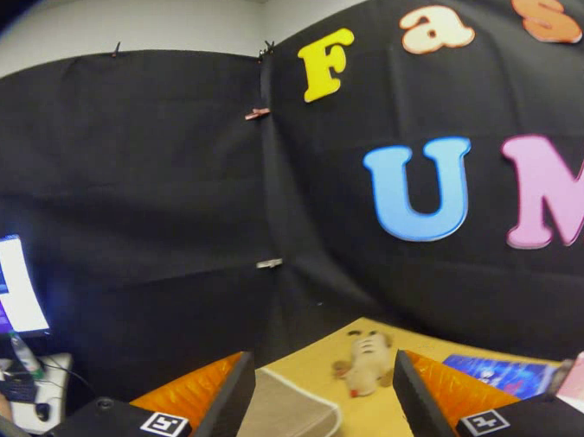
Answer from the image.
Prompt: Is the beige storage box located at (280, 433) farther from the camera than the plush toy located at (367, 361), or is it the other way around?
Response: plush toy

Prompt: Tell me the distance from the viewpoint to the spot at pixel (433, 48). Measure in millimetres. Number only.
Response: 611

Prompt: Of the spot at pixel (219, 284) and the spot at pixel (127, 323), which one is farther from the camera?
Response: spot at pixel (219, 284)

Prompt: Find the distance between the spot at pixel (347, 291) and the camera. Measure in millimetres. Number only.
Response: 1041

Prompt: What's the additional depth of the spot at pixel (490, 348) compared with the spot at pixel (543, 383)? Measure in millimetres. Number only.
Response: 291

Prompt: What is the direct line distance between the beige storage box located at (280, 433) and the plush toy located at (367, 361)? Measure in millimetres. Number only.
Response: 343

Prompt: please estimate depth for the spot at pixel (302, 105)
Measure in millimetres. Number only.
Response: 1090

